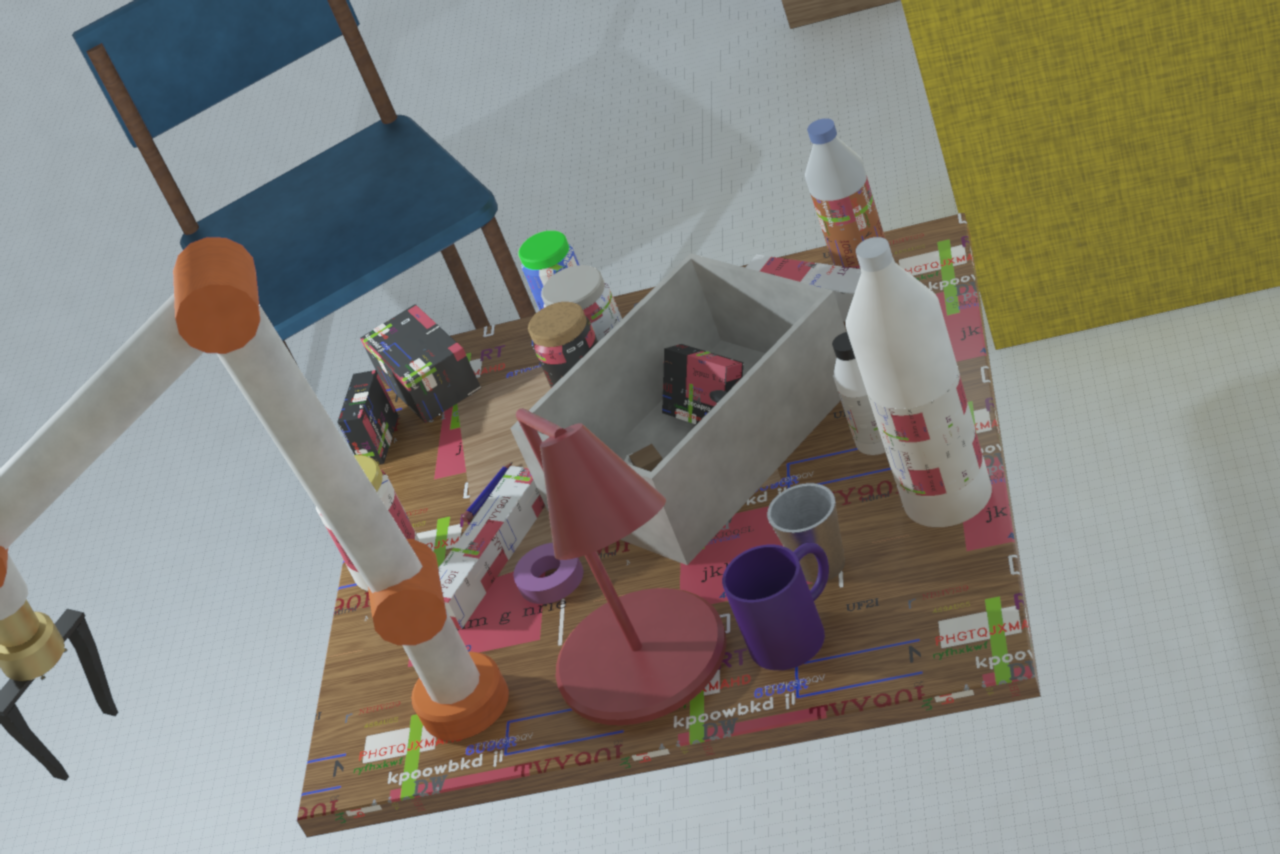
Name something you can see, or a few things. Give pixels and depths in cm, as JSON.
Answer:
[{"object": "mug", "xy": [777, 604], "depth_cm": 206.8}, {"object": "cup", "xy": [809, 525], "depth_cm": 220.9}]

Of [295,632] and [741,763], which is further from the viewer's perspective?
[295,632]

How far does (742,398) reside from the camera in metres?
2.269

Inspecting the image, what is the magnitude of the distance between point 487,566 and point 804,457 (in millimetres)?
345

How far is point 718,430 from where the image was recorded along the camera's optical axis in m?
2.254

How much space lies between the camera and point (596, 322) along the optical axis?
8.112 feet

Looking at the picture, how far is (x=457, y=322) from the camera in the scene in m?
4.136

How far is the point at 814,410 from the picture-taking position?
92.96 inches

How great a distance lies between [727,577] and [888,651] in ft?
0.536

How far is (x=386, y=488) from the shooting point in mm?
2329

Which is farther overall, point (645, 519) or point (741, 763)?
point (741, 763)

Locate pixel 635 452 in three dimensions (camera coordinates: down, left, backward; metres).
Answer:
(0.027, 0.005, -2.380)

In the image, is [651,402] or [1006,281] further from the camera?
[1006,281]

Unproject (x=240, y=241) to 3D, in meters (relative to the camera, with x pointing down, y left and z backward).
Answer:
(-0.299, 0.645, -3.666)

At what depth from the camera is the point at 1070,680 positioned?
9.998 ft

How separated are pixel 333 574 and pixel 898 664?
1.777m

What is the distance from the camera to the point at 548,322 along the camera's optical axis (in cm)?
242.0

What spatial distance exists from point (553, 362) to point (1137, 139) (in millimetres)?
1291
